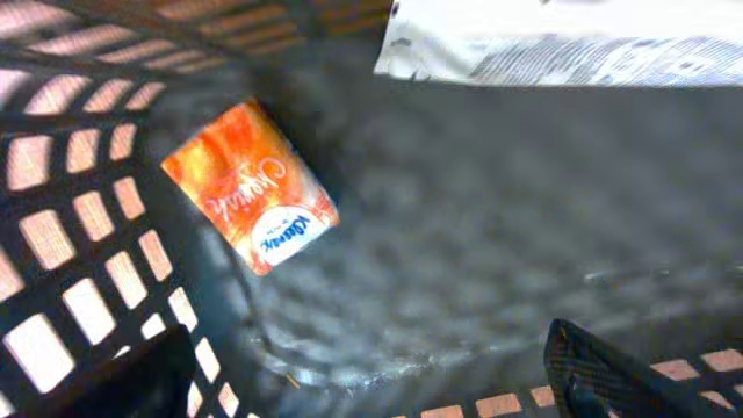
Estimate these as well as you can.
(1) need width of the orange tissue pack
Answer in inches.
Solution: Approximately 2.8in
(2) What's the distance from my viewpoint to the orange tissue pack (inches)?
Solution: Approximately 6.9in
